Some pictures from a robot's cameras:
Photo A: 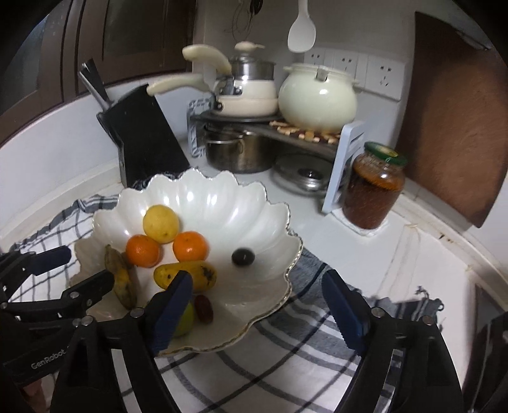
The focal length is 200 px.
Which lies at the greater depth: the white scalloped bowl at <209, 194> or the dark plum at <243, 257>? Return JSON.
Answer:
{"value": "white scalloped bowl"}
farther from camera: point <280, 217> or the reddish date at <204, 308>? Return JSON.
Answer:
{"value": "point <280, 217>"}
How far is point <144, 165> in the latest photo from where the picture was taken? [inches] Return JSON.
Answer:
{"value_in": 14.7}
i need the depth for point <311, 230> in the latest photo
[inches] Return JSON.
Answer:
{"value_in": 12.9}
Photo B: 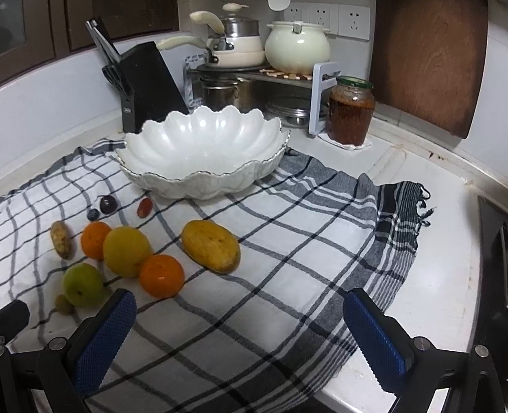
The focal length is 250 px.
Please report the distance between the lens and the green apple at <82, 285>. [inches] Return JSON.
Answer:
{"value_in": 8.0}
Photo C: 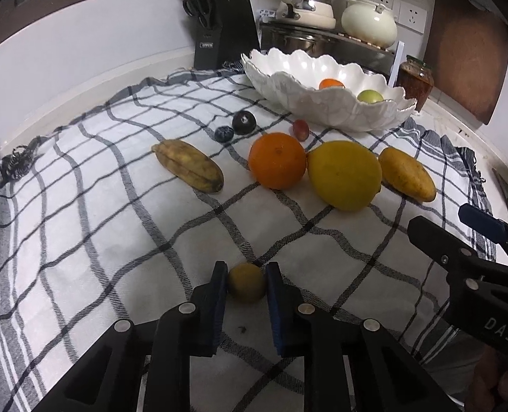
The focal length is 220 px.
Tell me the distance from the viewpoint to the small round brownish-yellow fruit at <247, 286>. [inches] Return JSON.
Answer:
{"value_in": 4.3}
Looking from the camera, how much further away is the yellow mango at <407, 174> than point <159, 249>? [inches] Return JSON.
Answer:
{"value_in": 1.4}
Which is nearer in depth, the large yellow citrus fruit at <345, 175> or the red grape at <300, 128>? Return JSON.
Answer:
{"value": "large yellow citrus fruit"}
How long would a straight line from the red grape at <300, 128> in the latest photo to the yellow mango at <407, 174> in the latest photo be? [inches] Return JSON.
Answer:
{"value_in": 5.1}
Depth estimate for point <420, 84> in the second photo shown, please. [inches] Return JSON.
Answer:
{"value_in": 17.0}
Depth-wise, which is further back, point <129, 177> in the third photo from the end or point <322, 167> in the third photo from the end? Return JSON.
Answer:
{"value": "point <322, 167> in the third photo from the end"}
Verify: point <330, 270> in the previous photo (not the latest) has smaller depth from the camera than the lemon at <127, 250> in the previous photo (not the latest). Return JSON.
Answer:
{"value": false}
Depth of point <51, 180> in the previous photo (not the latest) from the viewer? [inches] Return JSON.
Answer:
{"value_in": 16.5}
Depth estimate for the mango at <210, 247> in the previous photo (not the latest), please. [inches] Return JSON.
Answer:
{"value_in": 10.1}
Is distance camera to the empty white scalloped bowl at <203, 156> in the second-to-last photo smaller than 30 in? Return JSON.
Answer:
{"value": true}
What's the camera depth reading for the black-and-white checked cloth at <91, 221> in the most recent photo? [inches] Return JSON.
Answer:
{"value_in": 5.9}
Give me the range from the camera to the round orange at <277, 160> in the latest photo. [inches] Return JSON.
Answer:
{"value_in": 6.4}
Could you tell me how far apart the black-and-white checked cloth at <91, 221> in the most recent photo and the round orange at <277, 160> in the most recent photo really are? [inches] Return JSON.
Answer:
{"value_in": 6.6}
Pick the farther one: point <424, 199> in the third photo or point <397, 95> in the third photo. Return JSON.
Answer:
{"value": "point <397, 95> in the third photo"}
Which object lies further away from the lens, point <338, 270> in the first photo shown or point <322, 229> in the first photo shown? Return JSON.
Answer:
{"value": "point <322, 229> in the first photo shown"}
